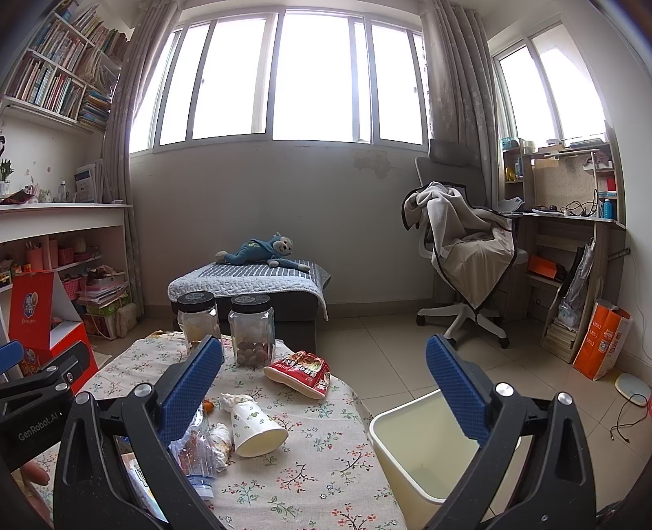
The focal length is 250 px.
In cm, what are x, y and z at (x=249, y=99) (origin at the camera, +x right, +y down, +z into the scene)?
(-47.7, -104.1, 126.1)

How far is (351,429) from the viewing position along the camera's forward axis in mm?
356

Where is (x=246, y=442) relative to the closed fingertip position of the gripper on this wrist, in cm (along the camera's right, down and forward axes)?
(-11.3, 21.1, 14.8)

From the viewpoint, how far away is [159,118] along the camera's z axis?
1.141m

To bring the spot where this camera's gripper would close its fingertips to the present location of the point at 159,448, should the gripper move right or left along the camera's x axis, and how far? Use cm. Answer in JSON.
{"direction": "left", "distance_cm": 4.5}

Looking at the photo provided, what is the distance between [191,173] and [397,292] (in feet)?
4.806

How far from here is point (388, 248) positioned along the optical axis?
150.1 centimetres

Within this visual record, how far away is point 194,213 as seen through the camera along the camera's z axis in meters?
1.296

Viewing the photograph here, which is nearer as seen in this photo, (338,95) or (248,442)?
(248,442)

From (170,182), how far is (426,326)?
1735 mm

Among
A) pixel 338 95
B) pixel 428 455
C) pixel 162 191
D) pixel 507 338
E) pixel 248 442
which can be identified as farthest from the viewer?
pixel 338 95

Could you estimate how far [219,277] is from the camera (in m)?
0.867

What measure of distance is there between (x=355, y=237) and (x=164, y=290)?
123.8cm

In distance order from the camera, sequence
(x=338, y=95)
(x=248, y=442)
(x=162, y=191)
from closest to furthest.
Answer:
(x=248, y=442) < (x=162, y=191) < (x=338, y=95)

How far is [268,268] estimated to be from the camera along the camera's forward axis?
1007 millimetres

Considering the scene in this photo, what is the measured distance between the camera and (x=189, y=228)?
4.285 ft

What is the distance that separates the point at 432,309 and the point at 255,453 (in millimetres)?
1295

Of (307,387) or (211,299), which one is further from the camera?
(211,299)

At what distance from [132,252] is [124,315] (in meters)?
0.400

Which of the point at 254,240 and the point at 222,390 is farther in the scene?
the point at 254,240

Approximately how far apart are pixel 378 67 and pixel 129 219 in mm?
1897

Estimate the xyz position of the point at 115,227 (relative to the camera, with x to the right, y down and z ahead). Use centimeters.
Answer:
(-126.9, -23.5, 110.3)

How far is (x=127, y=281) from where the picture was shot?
3.821 ft

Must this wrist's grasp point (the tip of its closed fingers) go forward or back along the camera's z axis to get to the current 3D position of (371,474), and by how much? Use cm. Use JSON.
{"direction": "forward", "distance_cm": 13.0}

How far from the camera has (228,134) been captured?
4.218 feet

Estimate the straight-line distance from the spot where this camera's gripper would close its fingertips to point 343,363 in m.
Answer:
0.964

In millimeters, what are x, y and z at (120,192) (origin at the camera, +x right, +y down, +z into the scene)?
(-1229, -444, 1074)
